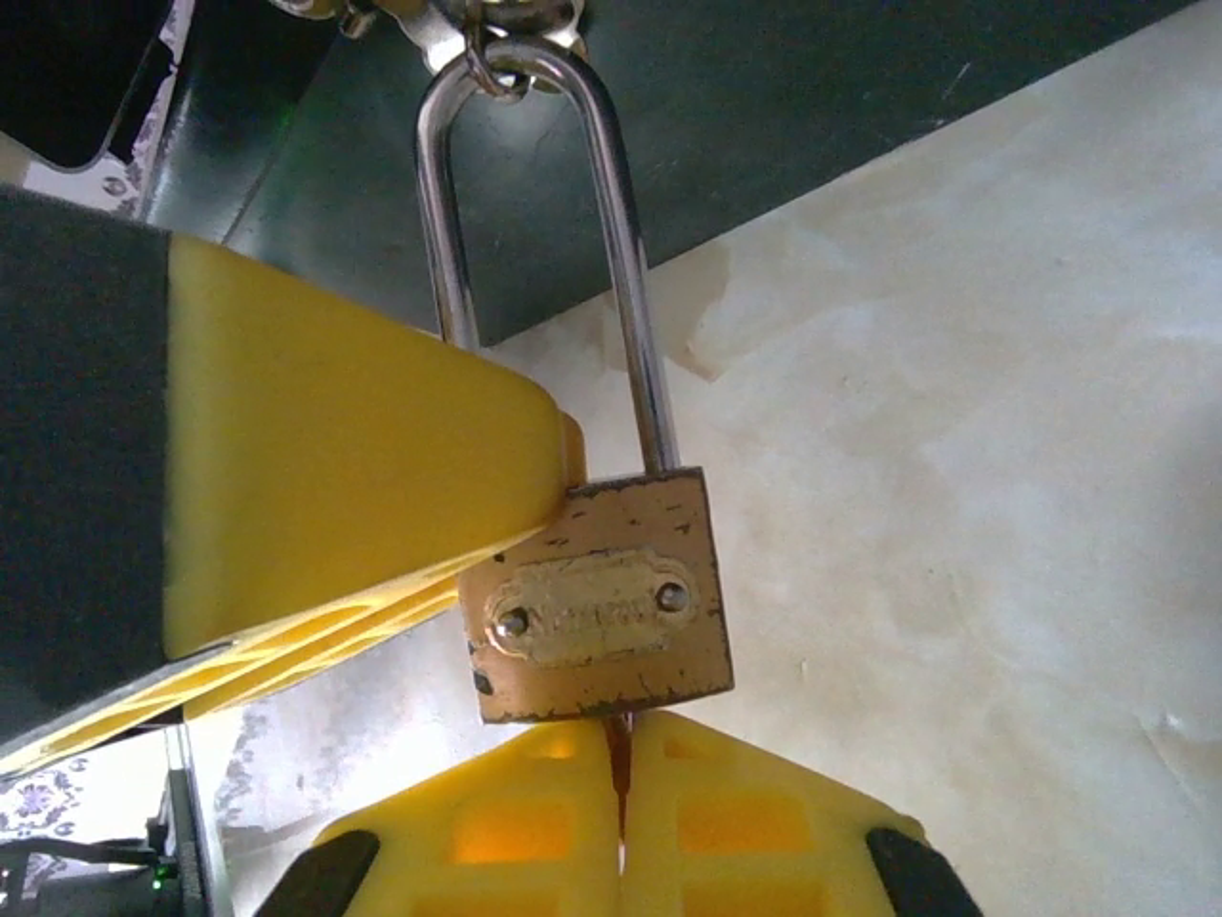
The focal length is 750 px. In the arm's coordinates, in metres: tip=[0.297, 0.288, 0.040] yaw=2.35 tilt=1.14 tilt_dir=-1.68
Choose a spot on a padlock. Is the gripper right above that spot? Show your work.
Padlock: pixel (596, 619)
Going straight down, the gripper lands at: (616, 750)
Gap right in the image ≈ 0.012 m (measured in the arm's xy plane; from this camera angle, the point appears left of the landing spot)
Gap up in the image ≈ 0.014 m
Image right, in the arm's axes = (cos(yaw), sin(yaw)) = (cos(2.35), sin(2.35)) = (-0.703, 0.711)
Image up, in the arm's axes = (-sin(yaw), cos(yaw)) = (-0.711, -0.703)
Move = gap right × image right + gap up × image up = 0.012 × (-0.703, 0.711) + 0.014 × (-0.711, -0.703) = (-0.018, -0.001) m
Target = tip + move = (0.297, 0.288) + (-0.018, -0.001) = (0.279, 0.287) m
Distance to move = √((-0.018)² + (-0.001)²) = 0.018 m
Lined up (within 0.02 m)? 0.018 < 0.02, so yes
